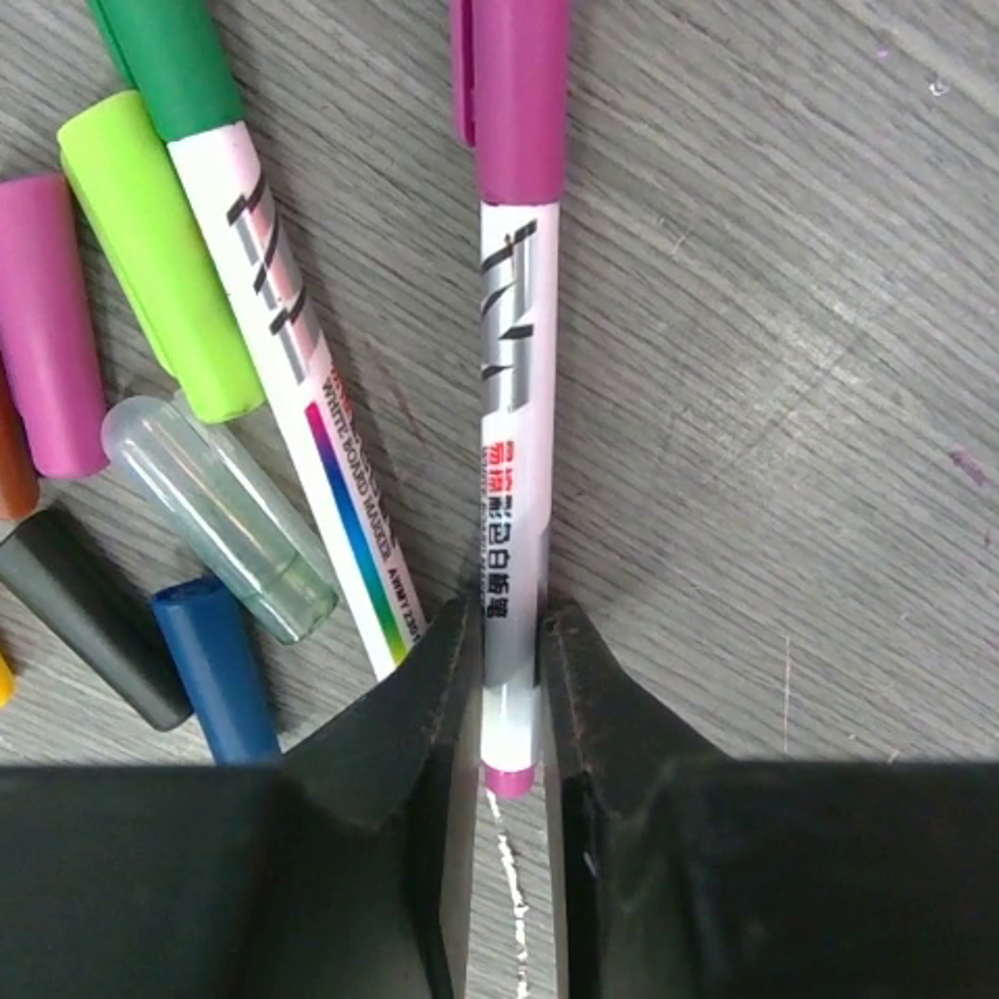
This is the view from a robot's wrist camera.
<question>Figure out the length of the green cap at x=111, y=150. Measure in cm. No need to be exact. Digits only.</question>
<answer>4</answer>
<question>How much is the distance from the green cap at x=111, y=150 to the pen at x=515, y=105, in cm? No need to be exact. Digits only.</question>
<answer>5</answer>
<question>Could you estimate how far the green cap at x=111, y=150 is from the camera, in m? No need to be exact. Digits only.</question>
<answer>0.11</answer>
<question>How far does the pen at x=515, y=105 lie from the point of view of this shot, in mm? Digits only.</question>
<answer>101</answer>
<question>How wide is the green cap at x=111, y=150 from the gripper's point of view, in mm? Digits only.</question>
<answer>12</answer>
